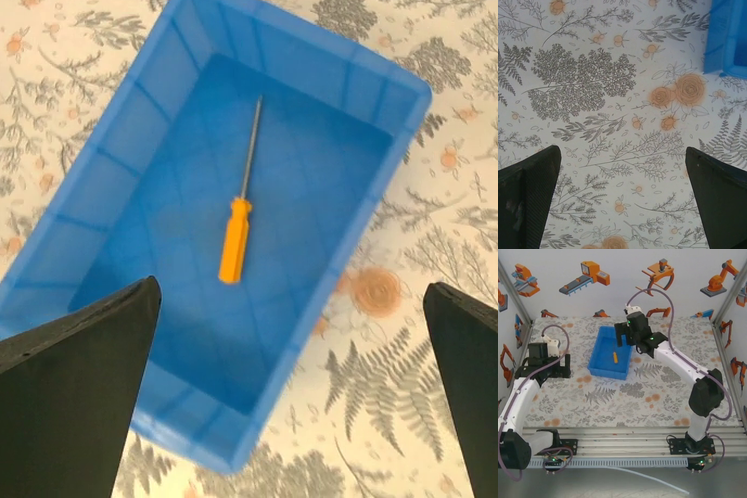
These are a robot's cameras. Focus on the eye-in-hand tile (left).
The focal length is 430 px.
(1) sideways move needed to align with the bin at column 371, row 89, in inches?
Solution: Taken left-right from the claw, the bin at column 371, row 89 is located 2.2 in to the right.
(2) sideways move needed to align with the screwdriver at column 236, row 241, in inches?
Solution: Taken left-right from the claw, the screwdriver at column 236, row 241 is located 1.8 in to the left.
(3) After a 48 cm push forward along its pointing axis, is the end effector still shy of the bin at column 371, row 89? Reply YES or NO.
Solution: NO
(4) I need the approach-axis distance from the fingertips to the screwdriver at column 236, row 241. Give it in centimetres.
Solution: The fingertips would draw level with the screwdriver at column 236, row 241 after a forward move of 13.4 cm.
